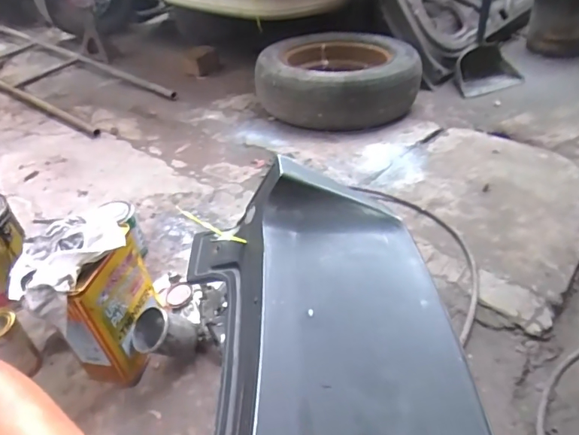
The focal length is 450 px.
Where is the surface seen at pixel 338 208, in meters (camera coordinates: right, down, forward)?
(0.047, -0.009, 0.440)

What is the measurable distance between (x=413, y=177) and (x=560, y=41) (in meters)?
1.161

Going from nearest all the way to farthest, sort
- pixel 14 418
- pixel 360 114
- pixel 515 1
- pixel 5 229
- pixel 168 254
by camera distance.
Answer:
pixel 14 418 → pixel 5 229 → pixel 168 254 → pixel 360 114 → pixel 515 1

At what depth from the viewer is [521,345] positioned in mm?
854

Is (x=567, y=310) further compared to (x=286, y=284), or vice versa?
(x=567, y=310)

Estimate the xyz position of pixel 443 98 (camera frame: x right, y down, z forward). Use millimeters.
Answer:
(593, -460, 1740)

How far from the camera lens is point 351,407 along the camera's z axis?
0.310 metres

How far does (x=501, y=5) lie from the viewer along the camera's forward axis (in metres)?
2.023

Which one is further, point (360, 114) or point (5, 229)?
point (360, 114)

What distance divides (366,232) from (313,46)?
4.675ft

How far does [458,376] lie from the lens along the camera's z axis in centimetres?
30.9

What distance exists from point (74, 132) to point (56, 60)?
2.688 feet

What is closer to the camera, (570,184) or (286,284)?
(286,284)

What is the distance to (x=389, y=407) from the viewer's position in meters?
0.303

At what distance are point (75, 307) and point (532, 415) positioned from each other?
773 millimetres

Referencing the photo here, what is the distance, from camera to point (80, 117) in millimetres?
1709

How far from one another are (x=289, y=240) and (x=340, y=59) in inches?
58.32

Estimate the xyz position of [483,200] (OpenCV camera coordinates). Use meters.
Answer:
(0.496, -0.043, 1.151)

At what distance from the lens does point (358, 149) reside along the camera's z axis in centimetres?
138.6

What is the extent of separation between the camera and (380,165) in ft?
4.316

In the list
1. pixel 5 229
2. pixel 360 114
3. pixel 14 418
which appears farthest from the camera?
pixel 360 114

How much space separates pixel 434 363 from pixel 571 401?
2.110 ft

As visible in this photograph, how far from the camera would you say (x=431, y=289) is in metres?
0.367
